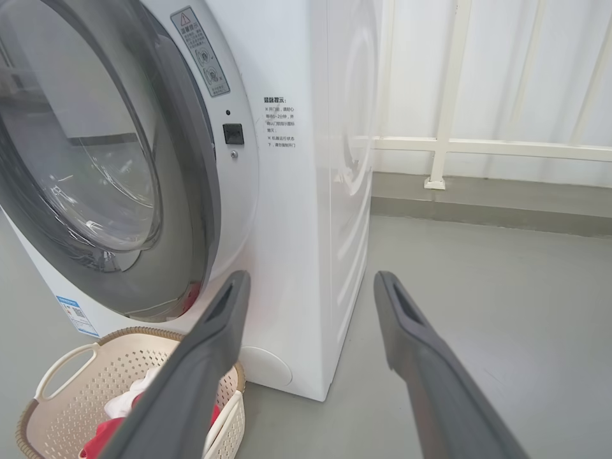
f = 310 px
Input: What is the true 3D distance from the washing machine at pixel [308, 224] to point [275, 267], in cm?
Output: 8.7 cm.
Input: What is the true 3D distance from point [560, 424] to point [327, 287], in cm?
Output: 49.6 cm.
Input: What is the true 3D distance from point [382, 181] to point [339, 271], in cm?
Output: 93.9 cm.
Input: What is the true 3D distance from point [189, 27] to point [3, 338], in cm?
Output: 94.9 cm.
Input: Range to the washing machine at pixel [308, 224], in cm?
Output: 37.0 cm.
Input: Where along the depth axis is point [275, 267], counting from the camera, in cm?
Output: 41.8 cm.
Input: How far away does point [327, 287] sit from the point where this was shot, in cm?
Output: 46.0 cm.
Input: How far off is point [382, 181] from whoever took this picture, in cm?
Output: 138.7 cm.
